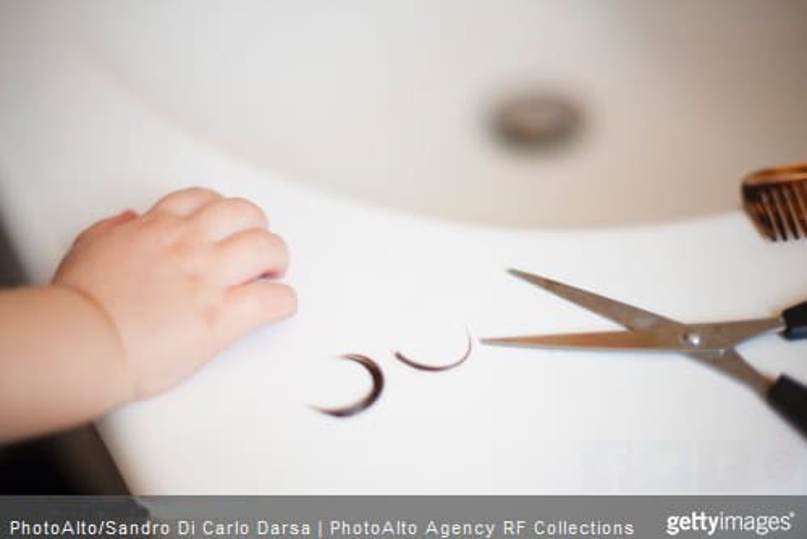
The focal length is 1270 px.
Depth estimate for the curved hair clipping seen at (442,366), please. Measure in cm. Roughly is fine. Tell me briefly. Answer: 38 cm from the camera.
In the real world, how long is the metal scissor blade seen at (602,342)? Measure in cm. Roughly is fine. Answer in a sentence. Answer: I'd guess 7 cm.
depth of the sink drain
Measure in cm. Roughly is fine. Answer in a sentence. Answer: The depth is 59 cm.
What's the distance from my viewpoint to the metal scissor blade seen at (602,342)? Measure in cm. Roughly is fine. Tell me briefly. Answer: About 38 cm.
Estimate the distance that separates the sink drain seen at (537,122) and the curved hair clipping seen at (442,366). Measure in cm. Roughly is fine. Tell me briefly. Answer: About 24 cm apart.
